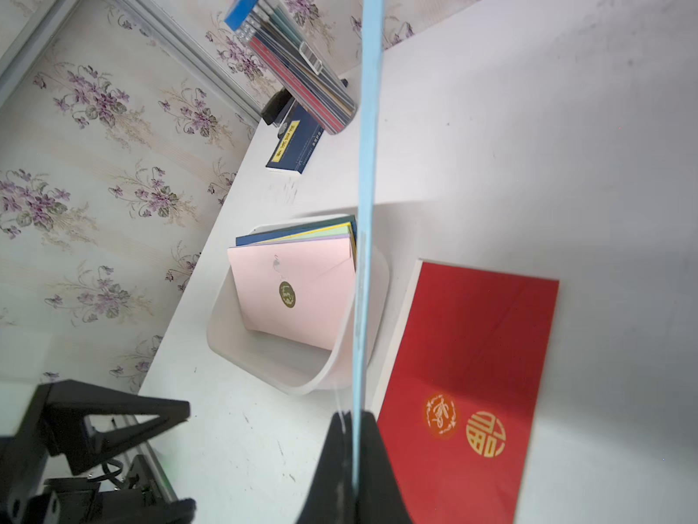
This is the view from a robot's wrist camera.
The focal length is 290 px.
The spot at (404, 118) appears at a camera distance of 39.9 centimeters.
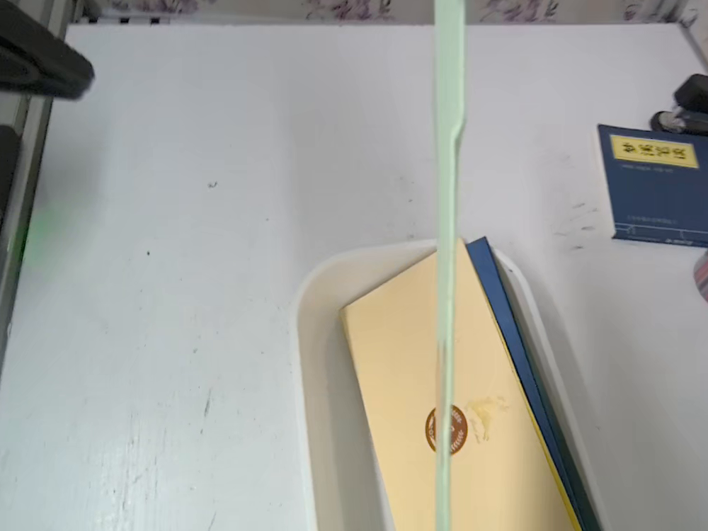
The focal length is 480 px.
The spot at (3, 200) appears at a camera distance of 42.4 centimeters.
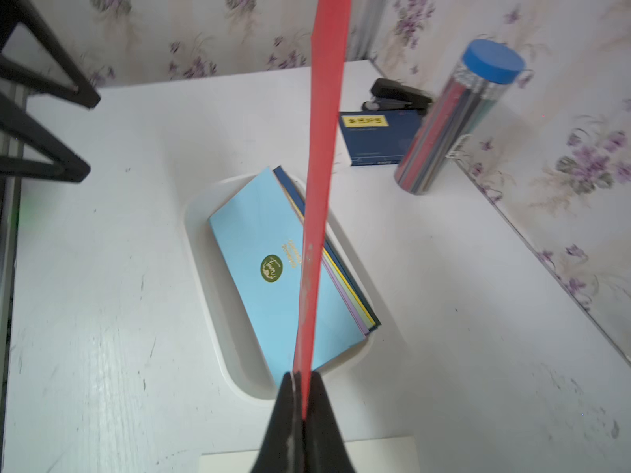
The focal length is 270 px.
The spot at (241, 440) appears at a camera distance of 26.1 centimeters.
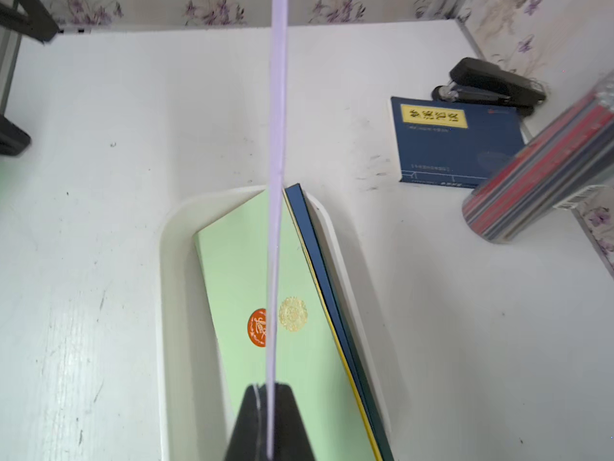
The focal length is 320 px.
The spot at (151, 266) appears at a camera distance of 32.4 centimeters.
